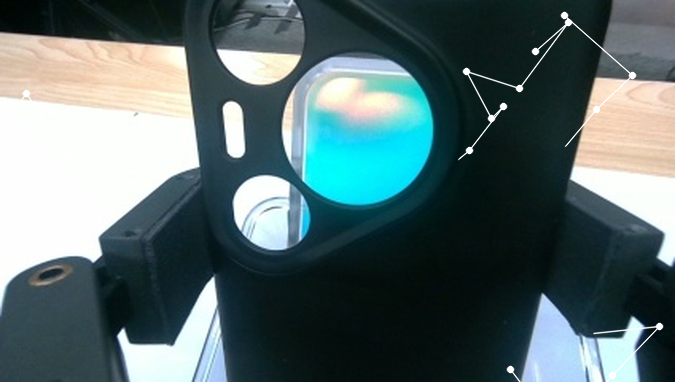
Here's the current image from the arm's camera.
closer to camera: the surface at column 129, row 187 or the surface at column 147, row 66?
The surface at column 129, row 187.
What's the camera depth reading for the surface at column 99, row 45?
343 millimeters.
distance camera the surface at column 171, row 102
288 millimeters.
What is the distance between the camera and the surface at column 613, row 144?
232 millimeters.
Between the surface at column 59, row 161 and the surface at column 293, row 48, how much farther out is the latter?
1073 millimeters.
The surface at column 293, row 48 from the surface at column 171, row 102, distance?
1122 millimeters.
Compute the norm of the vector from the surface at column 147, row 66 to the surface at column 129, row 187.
156 millimeters.
